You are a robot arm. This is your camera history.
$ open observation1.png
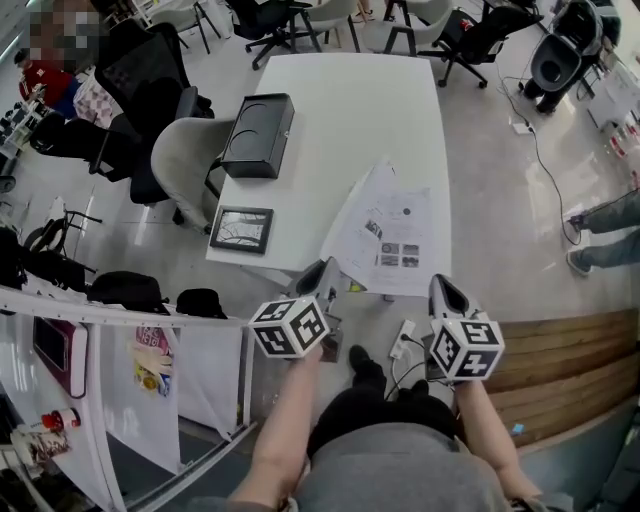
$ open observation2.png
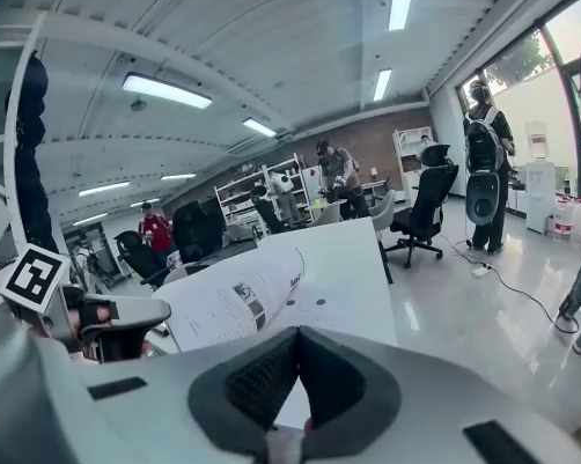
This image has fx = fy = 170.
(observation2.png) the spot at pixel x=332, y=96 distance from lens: 318 centimeters
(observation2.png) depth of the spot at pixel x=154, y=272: 117 centimeters
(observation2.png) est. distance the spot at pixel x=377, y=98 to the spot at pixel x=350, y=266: 411 centimeters
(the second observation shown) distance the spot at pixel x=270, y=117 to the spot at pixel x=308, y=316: 409 centimeters
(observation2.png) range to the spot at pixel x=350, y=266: 39 centimeters
